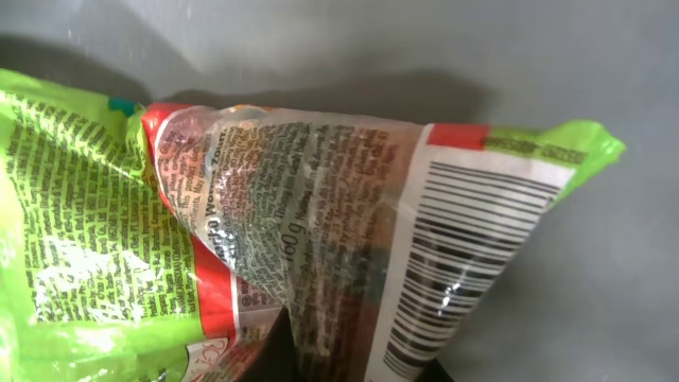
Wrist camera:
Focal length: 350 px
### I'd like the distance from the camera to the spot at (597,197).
About 0.090 m

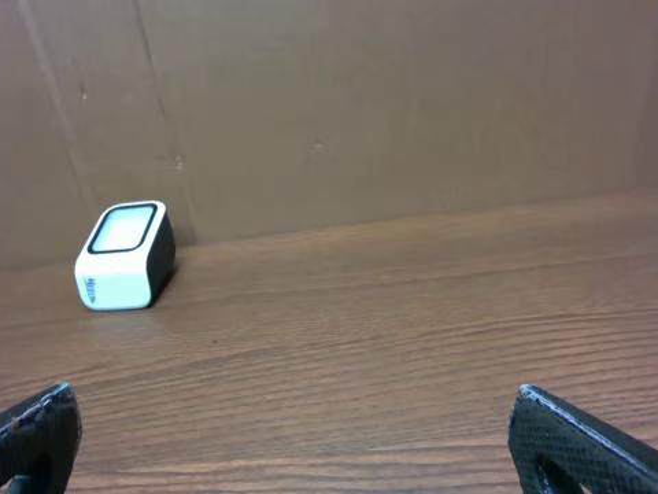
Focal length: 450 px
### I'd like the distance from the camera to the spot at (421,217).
About 0.641 m

